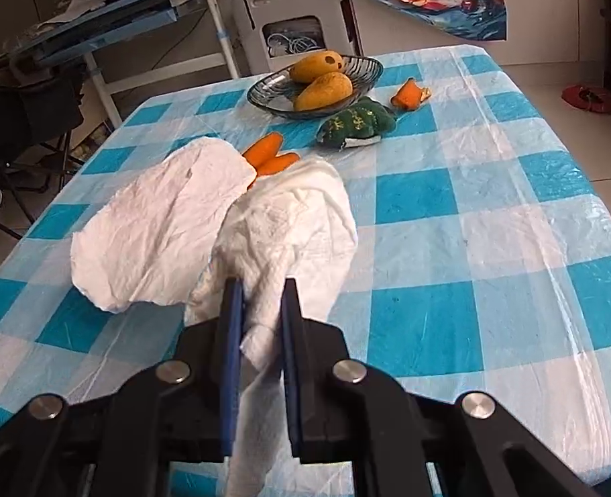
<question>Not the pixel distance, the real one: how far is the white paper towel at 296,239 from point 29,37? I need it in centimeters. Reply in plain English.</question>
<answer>Roughly 142.0 centimeters.</answer>
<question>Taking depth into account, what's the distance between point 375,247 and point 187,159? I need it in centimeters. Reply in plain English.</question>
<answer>Just about 14.6 centimeters.</answer>
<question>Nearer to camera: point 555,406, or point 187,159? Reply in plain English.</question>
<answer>Closer: point 555,406</answer>
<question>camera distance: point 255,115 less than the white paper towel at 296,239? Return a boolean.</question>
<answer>false</answer>
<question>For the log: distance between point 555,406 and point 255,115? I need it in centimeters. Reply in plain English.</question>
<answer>roughly 39.4 centimeters</answer>
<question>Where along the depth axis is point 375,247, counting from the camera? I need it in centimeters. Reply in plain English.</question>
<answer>Roughly 24.6 centimeters.</answer>
